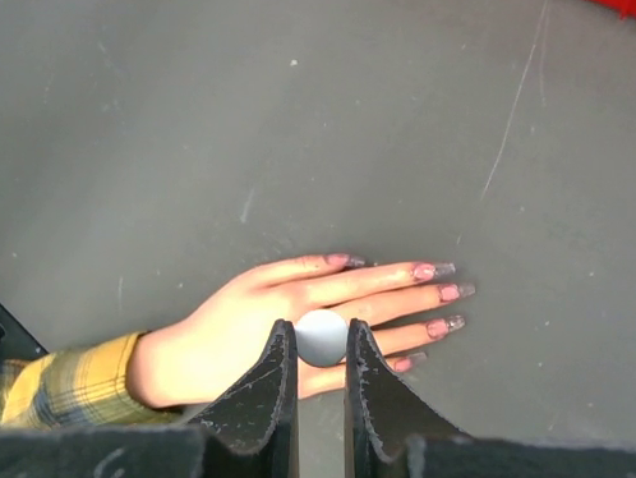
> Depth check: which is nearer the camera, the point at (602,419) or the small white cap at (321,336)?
The small white cap at (321,336) is the nearer one.
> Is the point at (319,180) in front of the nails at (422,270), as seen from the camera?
No
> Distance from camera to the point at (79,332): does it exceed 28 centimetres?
Yes
